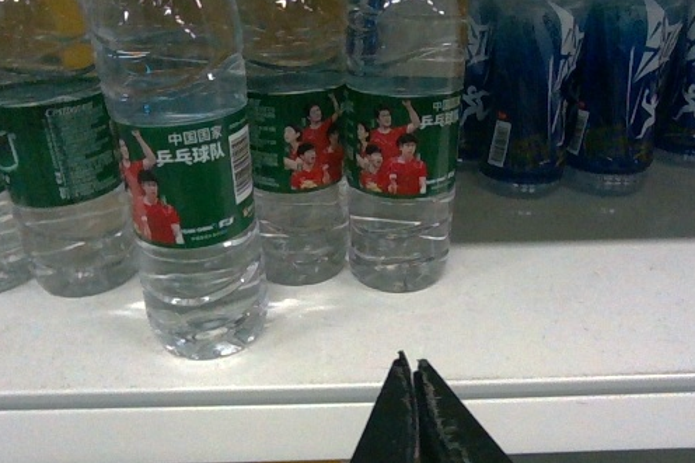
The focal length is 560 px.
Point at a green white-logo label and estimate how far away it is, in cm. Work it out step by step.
Location: (185, 173)
Edges: (129, 190), (251, 175)
Apparent span = √((251 - 129)² + (190 - 175)²) = 123 px
True span ≈ 5.2 cm
Distance = focal length · true span / apparent span = 560 · 5.2 / 123 = 23.7 cm
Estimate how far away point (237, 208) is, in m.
0.250
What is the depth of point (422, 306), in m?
0.320
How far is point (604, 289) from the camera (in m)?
0.333
